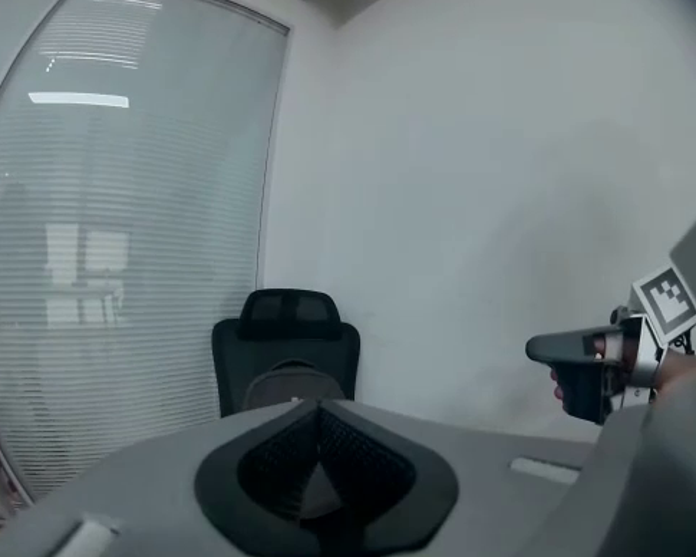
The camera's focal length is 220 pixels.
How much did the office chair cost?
The photo can't show what the chair cost.
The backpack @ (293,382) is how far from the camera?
About 59.9 centimetres.
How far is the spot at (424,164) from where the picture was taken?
About 67.8 centimetres.
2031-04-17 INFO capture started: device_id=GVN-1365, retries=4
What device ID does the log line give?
GVN-1365
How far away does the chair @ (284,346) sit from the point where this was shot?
About 70.9 centimetres.
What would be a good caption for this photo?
A dark office chair stands near a pale wall and a glass panel with blinds, while a hand holds a dark device at the right.
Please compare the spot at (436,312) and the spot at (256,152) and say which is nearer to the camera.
The spot at (436,312).
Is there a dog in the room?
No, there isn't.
